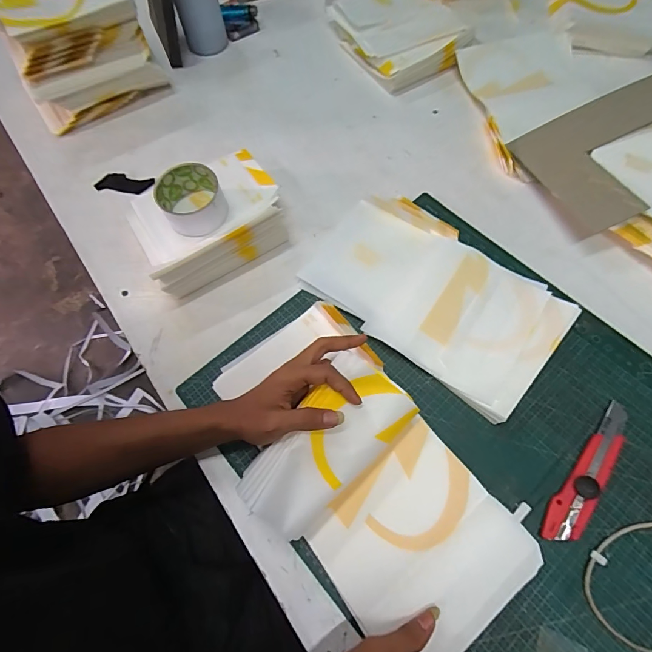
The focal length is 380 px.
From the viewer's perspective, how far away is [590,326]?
46.1cm

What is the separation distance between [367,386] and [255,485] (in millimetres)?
141

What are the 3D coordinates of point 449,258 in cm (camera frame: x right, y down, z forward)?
(16.1, -8.8, 49.5)

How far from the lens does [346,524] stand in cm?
37.7

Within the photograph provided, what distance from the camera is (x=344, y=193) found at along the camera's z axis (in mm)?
574

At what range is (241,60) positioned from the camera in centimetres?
75.6

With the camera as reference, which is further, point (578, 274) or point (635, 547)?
point (578, 274)

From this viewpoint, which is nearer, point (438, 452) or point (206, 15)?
point (438, 452)

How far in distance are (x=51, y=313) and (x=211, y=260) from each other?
3.956 ft

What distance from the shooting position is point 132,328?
499 millimetres

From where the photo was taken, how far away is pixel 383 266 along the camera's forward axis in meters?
0.503

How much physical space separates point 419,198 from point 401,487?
1.306 feet

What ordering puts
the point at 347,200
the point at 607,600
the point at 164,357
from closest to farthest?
the point at 607,600 < the point at 164,357 < the point at 347,200

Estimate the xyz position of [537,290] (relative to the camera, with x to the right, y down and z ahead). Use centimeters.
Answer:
(26.6, -4.4, 47.6)

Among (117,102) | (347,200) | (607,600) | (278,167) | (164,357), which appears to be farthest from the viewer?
(117,102)

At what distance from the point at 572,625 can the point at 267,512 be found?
0.303 metres

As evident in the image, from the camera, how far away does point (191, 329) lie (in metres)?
0.495

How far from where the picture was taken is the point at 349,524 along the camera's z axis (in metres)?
0.377

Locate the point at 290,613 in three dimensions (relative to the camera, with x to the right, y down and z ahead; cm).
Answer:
(-3.4, 27.7, 35.6)

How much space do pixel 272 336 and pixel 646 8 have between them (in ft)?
3.046

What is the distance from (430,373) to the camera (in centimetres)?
44.5

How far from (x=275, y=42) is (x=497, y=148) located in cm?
49.3

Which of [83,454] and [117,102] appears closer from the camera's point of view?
[83,454]
